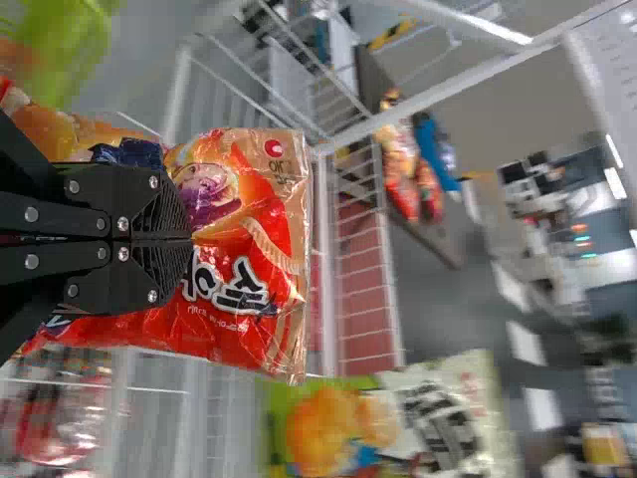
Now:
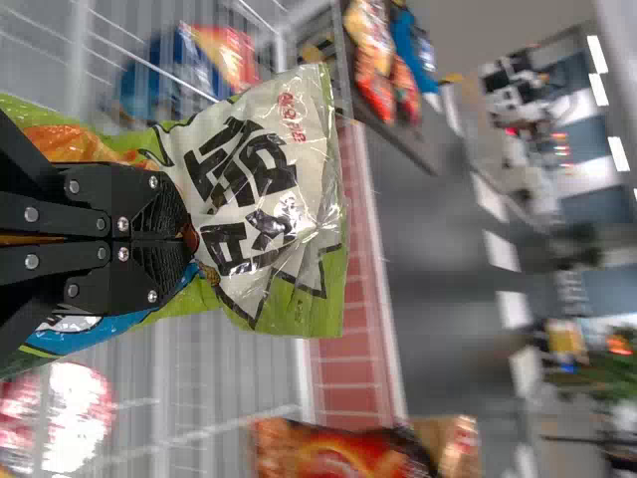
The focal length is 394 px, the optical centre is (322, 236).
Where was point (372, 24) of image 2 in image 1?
[399, 131]
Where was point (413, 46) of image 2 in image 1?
[435, 148]
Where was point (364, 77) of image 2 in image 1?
[392, 180]
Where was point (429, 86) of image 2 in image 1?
[451, 185]
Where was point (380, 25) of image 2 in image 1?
[406, 132]
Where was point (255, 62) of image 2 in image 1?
hidden
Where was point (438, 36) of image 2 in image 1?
[458, 138]
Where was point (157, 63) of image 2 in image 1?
hidden
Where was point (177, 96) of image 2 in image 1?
hidden
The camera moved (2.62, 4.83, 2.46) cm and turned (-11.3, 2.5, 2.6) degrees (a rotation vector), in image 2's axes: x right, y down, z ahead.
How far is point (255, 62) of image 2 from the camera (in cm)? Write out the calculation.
Same point in image 1: hidden, so can't triangulate
Depth ≈ 52.6 cm
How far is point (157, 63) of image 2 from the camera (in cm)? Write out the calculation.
Same point in image 1: hidden, so can't triangulate
Depth ≈ 47.1 cm
